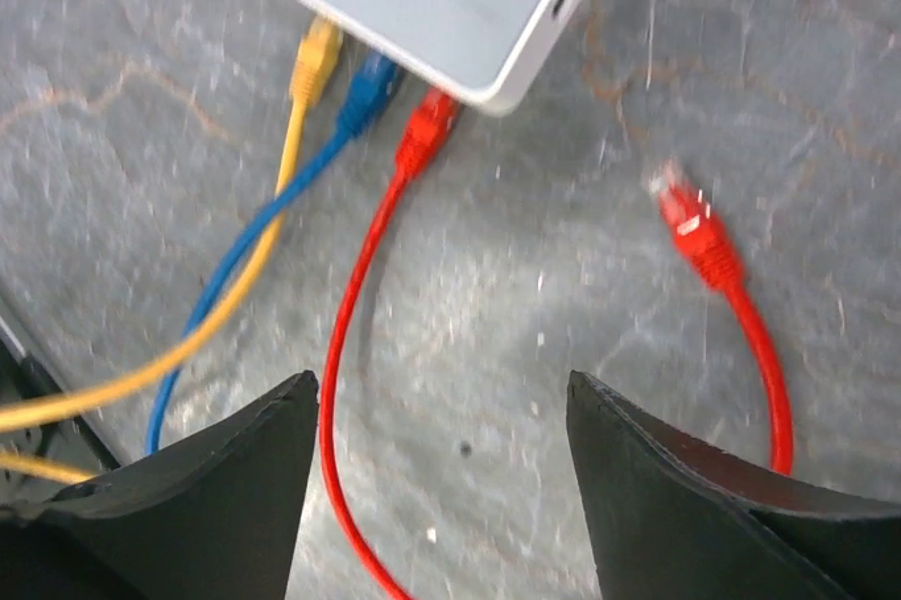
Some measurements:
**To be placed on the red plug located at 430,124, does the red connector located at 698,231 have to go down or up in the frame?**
up

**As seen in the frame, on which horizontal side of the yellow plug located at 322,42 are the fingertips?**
right

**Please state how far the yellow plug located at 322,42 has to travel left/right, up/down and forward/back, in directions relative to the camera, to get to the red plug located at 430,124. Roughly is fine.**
4cm right, then 4cm down, then 2cm back

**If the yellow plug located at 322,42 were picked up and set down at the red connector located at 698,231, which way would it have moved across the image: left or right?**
right

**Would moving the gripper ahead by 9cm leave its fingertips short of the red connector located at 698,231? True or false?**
false

